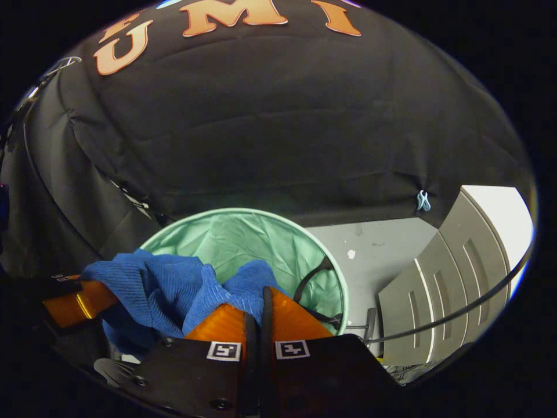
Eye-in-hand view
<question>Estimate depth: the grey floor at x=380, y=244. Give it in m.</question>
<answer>0.960 meters.</answer>
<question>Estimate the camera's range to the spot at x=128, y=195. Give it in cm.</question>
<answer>72.5 centimeters.</answer>
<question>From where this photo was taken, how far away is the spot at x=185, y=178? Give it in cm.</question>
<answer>74.7 centimeters.</answer>
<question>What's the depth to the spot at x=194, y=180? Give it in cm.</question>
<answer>76.1 centimeters.</answer>
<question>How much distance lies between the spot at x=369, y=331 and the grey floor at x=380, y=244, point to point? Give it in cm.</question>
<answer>58.8 centimeters.</answer>
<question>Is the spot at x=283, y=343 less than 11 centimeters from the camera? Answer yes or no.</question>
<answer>Yes.</answer>
